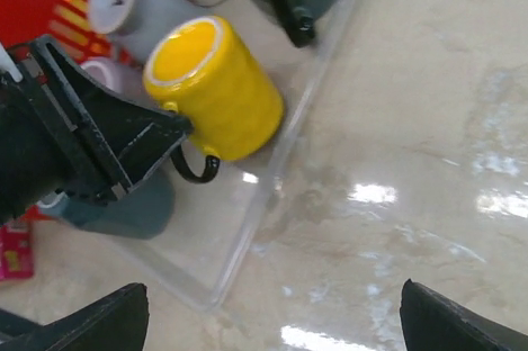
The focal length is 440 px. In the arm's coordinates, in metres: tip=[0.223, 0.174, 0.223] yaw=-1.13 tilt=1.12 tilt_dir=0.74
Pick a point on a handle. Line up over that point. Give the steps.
Handle: pixel (296, 18)
Spot straight below the gripper: (425, 300)
Offset right in the image ≈ -0.072 m
Offset up in the image ≈ 0.218 m
Image right, in the arm's axes = (cos(yaw), sin(yaw)) = (cos(-1.13), sin(-1.13)) = (0.427, -0.904)
Image up, in the arm's axes = (-sin(yaw), cos(yaw)) = (0.904, 0.427)
Move = offset right · image right + offset up · image up = -0.072 · (0.427, -0.904) + 0.218 · (0.904, 0.427) = (0.166, 0.158) m
Goal = tip + move = (0.223, 0.174) + (0.166, 0.158) = (0.389, 0.332) m
Length of the move = √(0.166² + 0.158²) = 0.229 m
Lined up before the move (within 0.02 m)? 0.229 ≥ 0.02, so no
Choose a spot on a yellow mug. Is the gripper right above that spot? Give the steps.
Yellow mug: pixel (202, 74)
Spot straight below the gripper: (425, 300)
Offset right in the image ≈ -0.119 m
Offset up in the image ≈ 0.159 m
Image right, in the arm's axes = (cos(yaw), sin(yaw)) = (cos(-1.13), sin(-1.13)) = (0.427, -0.904)
Image up, in the arm's axes = (-sin(yaw), cos(yaw)) = (0.904, 0.427)
Move = offset right · image right + offset up · image up = -0.119 · (0.427, -0.904) + 0.159 · (0.904, 0.427) = (0.093, 0.175) m
Goal = tip + move = (0.223, 0.174) + (0.093, 0.175) = (0.316, 0.349) m
Length of the move = √(0.093² + 0.175²) = 0.198 m
Lined up (within 0.02 m)? 0.198 ≥ 0.02, so no
